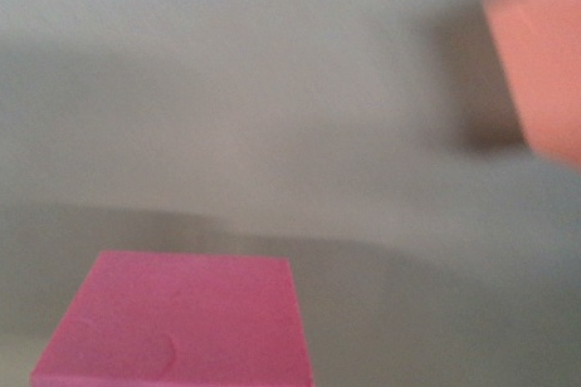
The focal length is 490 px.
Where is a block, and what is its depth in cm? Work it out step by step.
Location: (171, 378)
Opposite edges: (32, 382), (312, 382)
Apparent size = 312 − 32 = 280 px
Actual size ≈ 6.1 cm
Distance = focal length × actual size ÷ apparent size = 490 × 6.1 ÷ 280 = 10.7 cm
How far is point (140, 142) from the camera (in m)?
0.204
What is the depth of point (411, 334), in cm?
22.2
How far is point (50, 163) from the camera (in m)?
0.211
